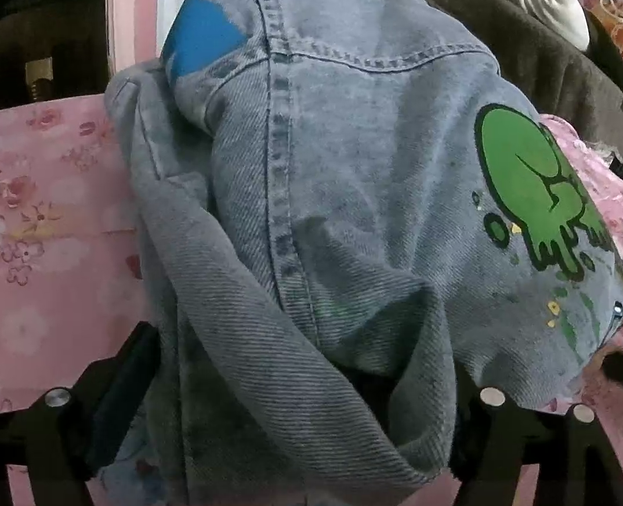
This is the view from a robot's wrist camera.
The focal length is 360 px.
**Question:** how far between the spot at (500, 333) and the spot at (398, 144)
a) 7.5 cm
b) 16.4 cm
**Answer:** a

**Question:** Please identify which of the spot at (298, 204) and the spot at (398, 144) is nearest the camera.
a) the spot at (298, 204)
b) the spot at (398, 144)
**Answer:** a

**Question:** Seen from the camera, which is farther off, the spot at (3, 289) or the spot at (123, 420)?
a) the spot at (123, 420)
b) the spot at (3, 289)
**Answer:** b

**Question:** is the spot at (500, 333) behind the spot at (267, 351) depth-wise
a) No
b) Yes
**Answer:** b

**Question:** Work out how far the spot at (259, 87) is from the camera's viewpoint.
a) 6.1 cm
b) 11.3 cm
c) 3.3 cm
d) 21.0 cm
**Answer:** b

